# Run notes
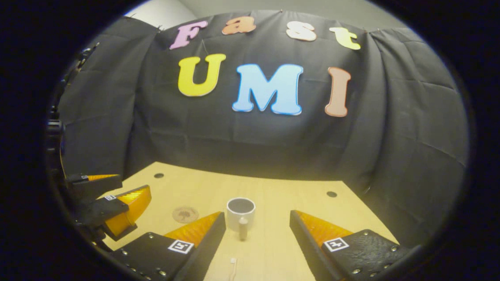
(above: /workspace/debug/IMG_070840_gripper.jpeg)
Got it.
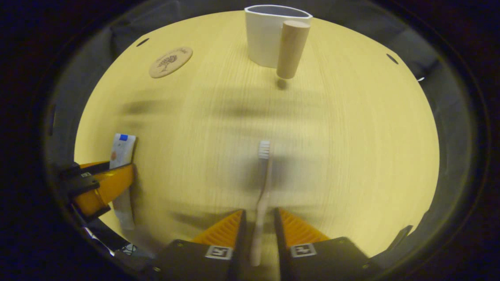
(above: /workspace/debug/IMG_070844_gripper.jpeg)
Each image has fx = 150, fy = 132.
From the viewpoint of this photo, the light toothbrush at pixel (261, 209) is 0.130 meters away.
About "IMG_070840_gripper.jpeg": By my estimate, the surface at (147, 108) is 0.774 meters from the camera.
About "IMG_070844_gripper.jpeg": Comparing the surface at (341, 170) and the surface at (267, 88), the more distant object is the surface at (267, 88).
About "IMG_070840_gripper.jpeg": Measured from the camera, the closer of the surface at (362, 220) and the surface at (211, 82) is the surface at (362, 220).
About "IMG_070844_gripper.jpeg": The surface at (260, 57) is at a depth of 0.161 meters.
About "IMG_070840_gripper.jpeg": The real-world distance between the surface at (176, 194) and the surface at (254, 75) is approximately 0.725 meters.
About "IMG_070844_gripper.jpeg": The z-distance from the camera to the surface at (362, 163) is 0.136 meters.
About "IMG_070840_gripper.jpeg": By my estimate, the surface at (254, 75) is 0.666 meters from the camera.
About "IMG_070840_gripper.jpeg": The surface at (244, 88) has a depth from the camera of 0.685 meters.
